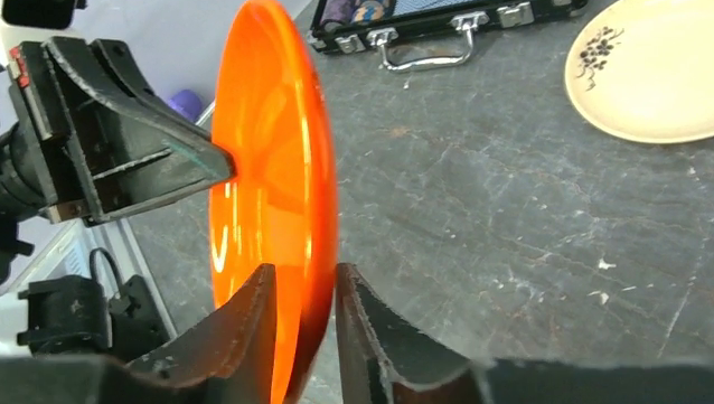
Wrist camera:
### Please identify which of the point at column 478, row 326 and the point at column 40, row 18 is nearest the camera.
point at column 40, row 18

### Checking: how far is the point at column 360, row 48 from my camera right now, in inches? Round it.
22

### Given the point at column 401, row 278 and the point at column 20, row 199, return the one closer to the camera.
point at column 20, row 199

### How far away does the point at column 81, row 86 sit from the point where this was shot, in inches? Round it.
9

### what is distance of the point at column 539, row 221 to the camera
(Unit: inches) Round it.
16

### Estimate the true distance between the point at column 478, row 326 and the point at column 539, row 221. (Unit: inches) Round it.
4

